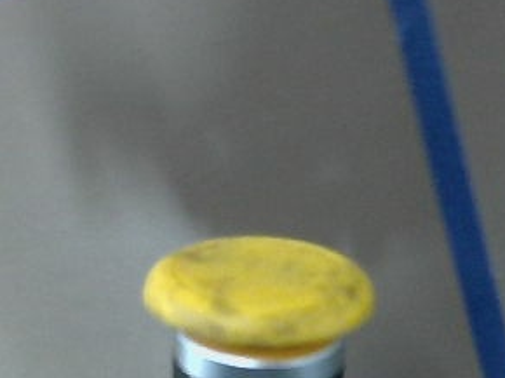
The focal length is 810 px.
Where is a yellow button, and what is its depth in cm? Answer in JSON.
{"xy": [253, 295], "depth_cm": 14.6}
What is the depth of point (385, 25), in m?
0.22
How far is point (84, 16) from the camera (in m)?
0.23
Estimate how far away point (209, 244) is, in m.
0.17
